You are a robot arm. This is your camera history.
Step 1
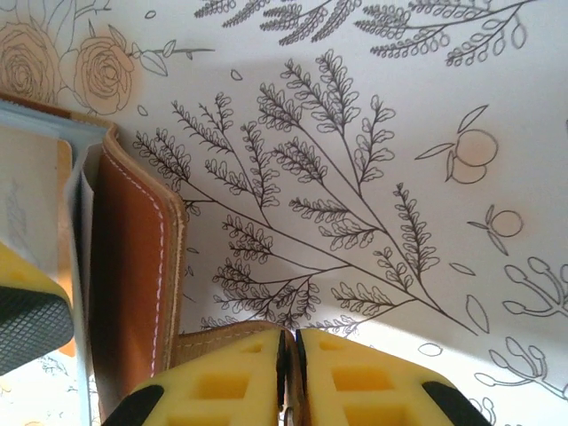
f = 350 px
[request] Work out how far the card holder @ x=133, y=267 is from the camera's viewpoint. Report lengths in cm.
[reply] 9.8
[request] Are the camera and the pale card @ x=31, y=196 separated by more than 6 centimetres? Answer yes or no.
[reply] Yes
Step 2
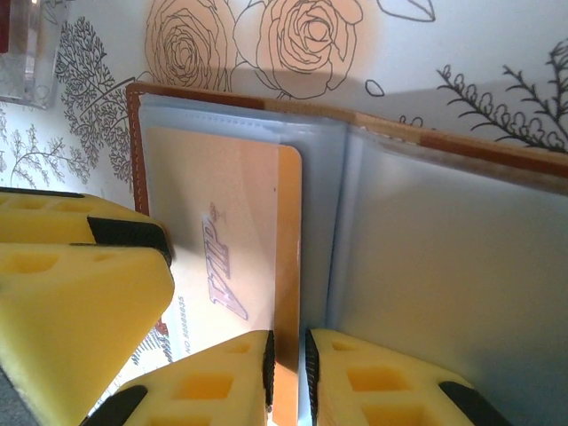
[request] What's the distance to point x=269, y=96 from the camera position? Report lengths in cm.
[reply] 8.8
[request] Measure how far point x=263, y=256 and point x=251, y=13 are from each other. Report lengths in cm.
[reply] 5.9
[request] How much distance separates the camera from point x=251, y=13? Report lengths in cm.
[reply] 8.3
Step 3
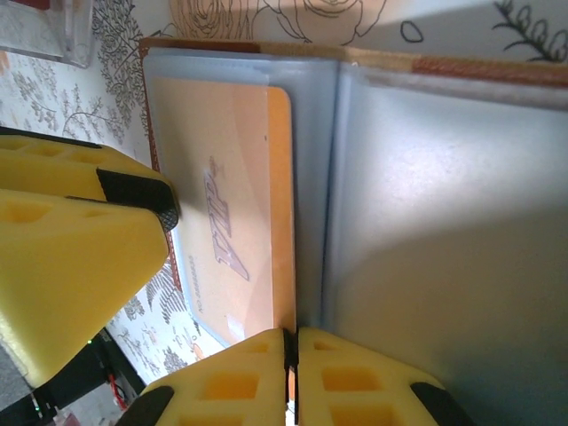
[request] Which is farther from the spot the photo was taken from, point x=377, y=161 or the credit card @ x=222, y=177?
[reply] credit card @ x=222, y=177
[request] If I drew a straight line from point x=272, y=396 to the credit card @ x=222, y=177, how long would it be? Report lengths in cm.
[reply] 5.2
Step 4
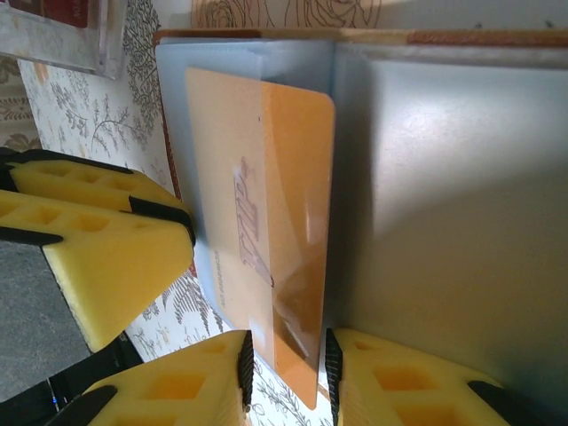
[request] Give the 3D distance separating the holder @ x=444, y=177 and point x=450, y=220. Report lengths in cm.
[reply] 0.8
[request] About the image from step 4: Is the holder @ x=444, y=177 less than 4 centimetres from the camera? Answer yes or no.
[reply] No
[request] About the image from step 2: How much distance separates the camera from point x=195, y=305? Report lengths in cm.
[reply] 11.3
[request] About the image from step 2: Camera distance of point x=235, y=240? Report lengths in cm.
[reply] 9.0
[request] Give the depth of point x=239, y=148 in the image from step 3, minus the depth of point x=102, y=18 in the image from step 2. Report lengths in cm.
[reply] -3.9
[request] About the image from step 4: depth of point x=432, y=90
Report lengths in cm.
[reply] 6.1
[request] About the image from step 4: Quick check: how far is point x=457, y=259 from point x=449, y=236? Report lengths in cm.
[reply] 0.5
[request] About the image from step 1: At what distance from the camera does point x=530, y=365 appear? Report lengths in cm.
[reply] 9.1
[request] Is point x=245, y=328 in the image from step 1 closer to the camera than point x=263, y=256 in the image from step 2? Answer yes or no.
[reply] No
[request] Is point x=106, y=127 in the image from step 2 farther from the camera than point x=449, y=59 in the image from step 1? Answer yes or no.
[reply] Yes
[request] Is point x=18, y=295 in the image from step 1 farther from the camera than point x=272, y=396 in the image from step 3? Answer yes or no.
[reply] Yes
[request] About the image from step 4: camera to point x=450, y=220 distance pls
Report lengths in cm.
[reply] 6.5
